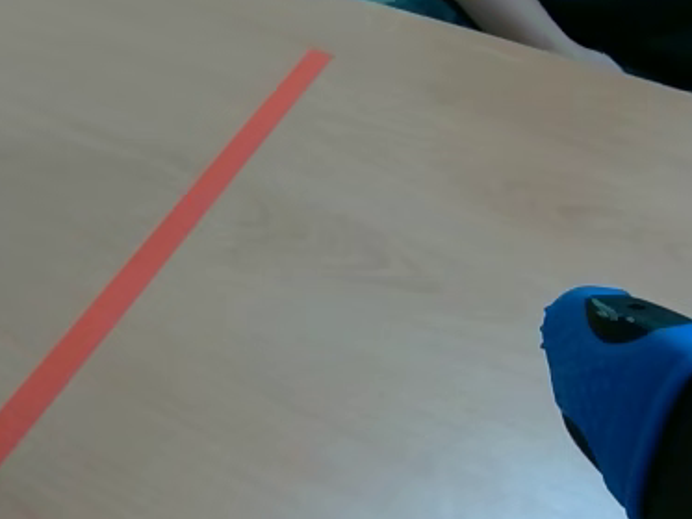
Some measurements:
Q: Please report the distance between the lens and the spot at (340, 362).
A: about 0.393 m
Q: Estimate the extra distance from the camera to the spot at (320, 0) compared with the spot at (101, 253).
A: about 0.211 m
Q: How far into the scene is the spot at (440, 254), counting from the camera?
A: about 0.452 m
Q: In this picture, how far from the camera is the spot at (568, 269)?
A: about 0.454 m
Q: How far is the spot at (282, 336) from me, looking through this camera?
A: about 0.400 m
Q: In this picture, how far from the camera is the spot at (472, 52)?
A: about 0.604 m
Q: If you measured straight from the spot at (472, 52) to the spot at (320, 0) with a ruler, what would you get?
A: about 0.142 m
